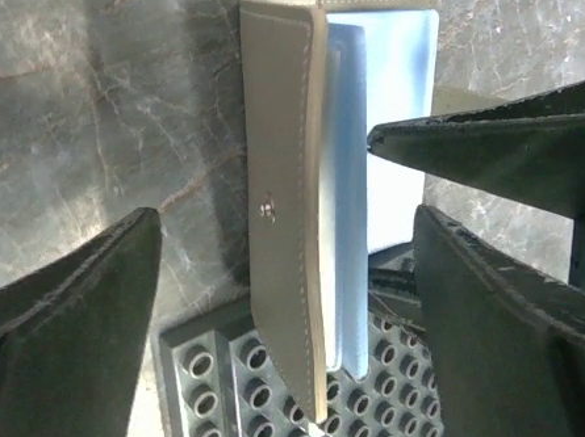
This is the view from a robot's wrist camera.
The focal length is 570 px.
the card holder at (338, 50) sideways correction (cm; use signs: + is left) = -1.5
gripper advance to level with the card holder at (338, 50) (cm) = 3.5
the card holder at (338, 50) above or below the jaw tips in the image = above
